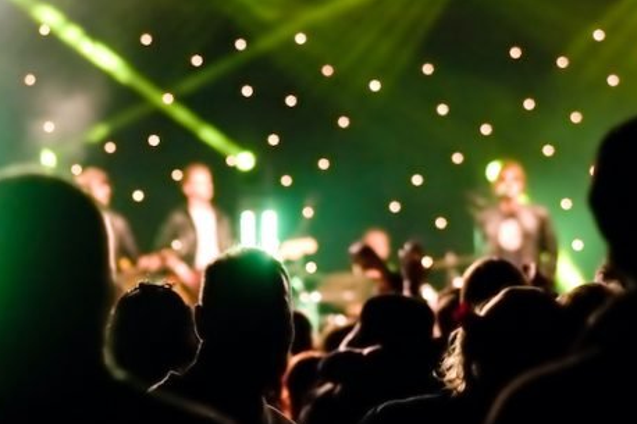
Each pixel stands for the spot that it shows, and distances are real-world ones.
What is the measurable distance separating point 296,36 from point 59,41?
8.95 ft

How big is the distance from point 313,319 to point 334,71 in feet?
10.4

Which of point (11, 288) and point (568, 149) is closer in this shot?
point (11, 288)

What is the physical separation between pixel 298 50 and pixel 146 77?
179 centimetres

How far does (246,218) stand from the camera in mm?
14539

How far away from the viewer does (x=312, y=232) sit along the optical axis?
51.9 feet

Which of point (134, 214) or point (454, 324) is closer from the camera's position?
point (454, 324)

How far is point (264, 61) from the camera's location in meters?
15.6

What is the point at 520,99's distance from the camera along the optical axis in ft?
51.9

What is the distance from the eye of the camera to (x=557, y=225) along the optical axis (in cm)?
1609

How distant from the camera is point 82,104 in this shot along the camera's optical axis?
15.5 metres

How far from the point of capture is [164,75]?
15528 mm

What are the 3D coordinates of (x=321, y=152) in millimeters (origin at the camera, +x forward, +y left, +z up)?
(15790, -41, 706)

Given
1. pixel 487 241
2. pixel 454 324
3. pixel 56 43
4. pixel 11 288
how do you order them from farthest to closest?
pixel 56 43 > pixel 487 241 > pixel 454 324 > pixel 11 288

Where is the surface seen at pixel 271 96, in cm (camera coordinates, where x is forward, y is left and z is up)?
(1570, 55, 135)

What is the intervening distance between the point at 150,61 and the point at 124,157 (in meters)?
1.18

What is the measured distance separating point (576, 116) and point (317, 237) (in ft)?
11.1

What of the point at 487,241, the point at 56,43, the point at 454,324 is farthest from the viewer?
the point at 56,43

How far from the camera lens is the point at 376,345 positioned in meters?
4.63

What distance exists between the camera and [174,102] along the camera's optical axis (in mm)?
15617

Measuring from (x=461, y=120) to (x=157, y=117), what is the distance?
358 centimetres

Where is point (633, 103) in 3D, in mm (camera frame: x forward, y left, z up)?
(15757, -3717, 1280)

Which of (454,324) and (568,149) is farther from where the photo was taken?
(568,149)
